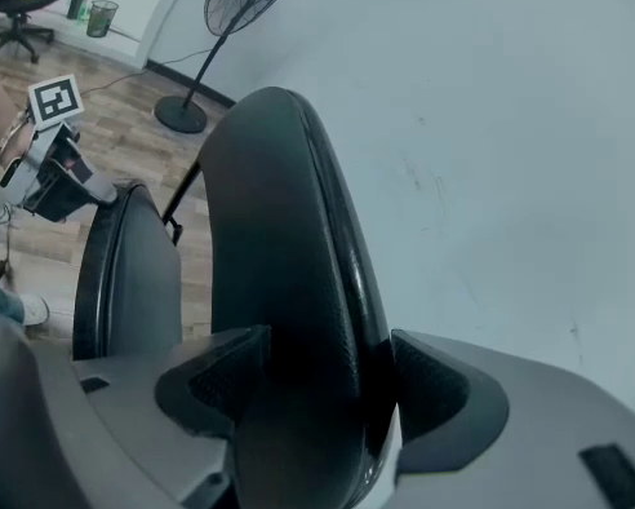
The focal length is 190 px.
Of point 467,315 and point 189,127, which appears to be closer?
point 467,315

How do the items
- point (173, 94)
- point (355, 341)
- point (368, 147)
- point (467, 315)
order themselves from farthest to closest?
point (173, 94)
point (368, 147)
point (467, 315)
point (355, 341)

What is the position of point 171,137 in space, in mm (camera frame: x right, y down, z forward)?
(-982, -747, 991)

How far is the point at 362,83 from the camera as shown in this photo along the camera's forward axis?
0.467 meters

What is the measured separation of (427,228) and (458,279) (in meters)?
0.104

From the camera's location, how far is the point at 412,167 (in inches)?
13.51

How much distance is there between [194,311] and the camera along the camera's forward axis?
31.37 inches

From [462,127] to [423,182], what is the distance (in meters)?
0.141

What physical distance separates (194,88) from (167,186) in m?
0.765

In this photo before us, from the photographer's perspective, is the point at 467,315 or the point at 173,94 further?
the point at 173,94

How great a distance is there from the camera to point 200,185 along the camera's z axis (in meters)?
1.068

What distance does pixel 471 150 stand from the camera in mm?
263

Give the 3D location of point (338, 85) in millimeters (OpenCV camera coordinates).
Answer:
(69, -587, 539)

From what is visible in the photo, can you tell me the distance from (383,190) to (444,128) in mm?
182

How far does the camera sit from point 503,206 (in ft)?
0.743

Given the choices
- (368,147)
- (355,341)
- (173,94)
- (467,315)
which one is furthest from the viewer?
(173,94)

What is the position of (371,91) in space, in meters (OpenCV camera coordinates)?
(0.151, -0.468, 0.439)

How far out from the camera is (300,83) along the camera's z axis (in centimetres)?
74.0

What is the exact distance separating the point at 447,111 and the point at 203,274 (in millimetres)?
1102

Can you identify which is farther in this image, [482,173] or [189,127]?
[189,127]

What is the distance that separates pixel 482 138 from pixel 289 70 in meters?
1.188

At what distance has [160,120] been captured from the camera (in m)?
0.940

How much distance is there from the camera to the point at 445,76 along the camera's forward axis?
0.290 meters
